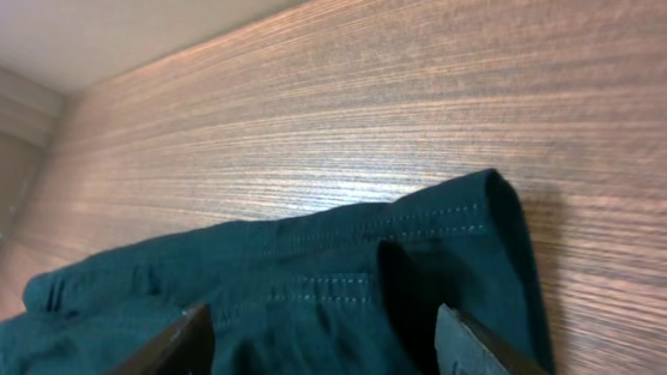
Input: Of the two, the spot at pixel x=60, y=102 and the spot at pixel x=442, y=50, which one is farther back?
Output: spot at pixel x=60, y=102
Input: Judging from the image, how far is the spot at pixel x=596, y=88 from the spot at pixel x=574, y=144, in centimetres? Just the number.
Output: 2.3
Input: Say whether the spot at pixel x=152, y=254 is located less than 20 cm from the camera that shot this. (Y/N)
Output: N
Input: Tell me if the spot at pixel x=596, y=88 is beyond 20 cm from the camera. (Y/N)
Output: N
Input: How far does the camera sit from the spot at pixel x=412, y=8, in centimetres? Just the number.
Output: 21.7
